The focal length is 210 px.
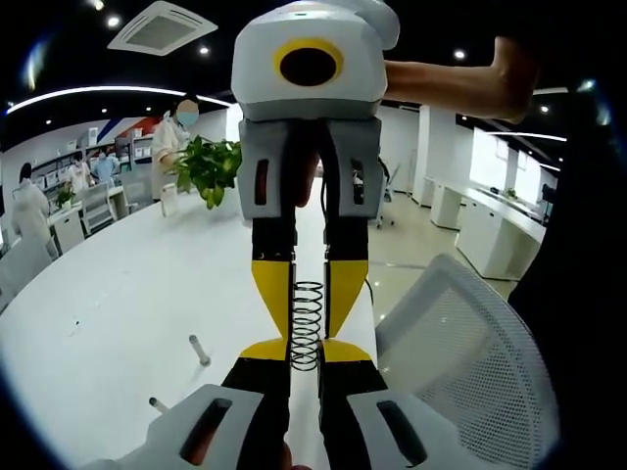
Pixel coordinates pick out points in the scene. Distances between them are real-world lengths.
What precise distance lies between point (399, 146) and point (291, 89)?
19.220 feet

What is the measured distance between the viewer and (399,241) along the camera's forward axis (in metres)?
2.651

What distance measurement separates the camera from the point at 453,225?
10.589 ft

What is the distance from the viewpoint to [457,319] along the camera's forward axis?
205 mm

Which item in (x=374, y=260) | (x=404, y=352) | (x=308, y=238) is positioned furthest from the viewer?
(x=374, y=260)

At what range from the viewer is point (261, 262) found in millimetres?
106

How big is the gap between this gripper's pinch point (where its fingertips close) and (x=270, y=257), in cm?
5.8

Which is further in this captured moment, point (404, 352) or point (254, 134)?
point (404, 352)

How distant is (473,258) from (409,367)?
8.562ft

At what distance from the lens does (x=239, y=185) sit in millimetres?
108

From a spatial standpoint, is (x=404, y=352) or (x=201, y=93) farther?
(x=201, y=93)

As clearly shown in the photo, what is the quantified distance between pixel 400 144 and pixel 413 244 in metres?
3.580

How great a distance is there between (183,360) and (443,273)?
1.299 ft

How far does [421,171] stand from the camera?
4.405m

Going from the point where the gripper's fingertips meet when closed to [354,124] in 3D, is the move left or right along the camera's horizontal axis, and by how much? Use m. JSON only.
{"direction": "right", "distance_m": 0.023}

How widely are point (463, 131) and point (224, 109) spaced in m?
6.823

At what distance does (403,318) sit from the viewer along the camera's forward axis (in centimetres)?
28.6

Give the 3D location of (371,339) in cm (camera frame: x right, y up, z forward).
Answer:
(10.1, -15.3, 29.9)

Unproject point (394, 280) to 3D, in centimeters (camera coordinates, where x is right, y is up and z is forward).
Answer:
(81.7, -34.7, 184.4)

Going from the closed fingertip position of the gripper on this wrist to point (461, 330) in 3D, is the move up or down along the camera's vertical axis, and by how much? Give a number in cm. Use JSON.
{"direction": "down", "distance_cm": 5.0}

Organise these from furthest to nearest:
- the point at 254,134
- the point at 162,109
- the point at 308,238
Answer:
the point at 162,109 > the point at 308,238 > the point at 254,134

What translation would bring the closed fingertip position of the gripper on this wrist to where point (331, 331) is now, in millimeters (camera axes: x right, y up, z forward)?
(9, 9, -6)

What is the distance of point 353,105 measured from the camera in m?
0.089

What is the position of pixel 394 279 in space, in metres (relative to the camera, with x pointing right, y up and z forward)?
(0.827, -0.341, 1.868)

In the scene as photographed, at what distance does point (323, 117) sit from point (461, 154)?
6.028 meters

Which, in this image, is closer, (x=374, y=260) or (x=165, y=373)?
(x=165, y=373)

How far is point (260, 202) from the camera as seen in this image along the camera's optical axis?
0.108 meters
